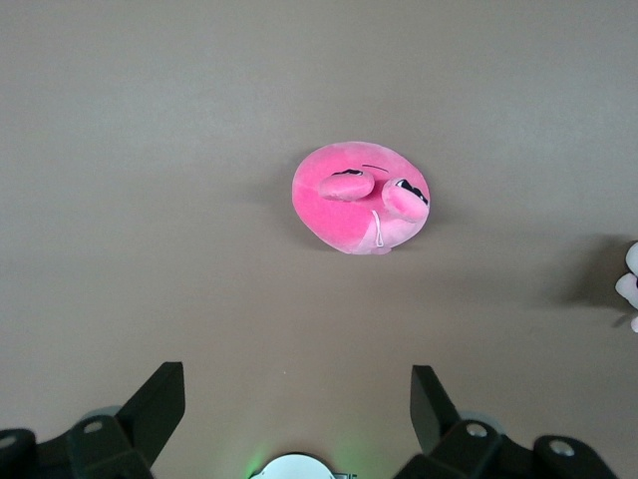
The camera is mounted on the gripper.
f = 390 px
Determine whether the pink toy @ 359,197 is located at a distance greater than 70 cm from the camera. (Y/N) N
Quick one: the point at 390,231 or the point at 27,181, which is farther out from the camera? point at 27,181
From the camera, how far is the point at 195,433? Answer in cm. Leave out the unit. 68.1
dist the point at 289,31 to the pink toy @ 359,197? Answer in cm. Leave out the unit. 29.0
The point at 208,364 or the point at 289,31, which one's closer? point at 289,31
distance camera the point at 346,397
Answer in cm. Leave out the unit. 65.3
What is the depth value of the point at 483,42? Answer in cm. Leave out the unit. 53.4
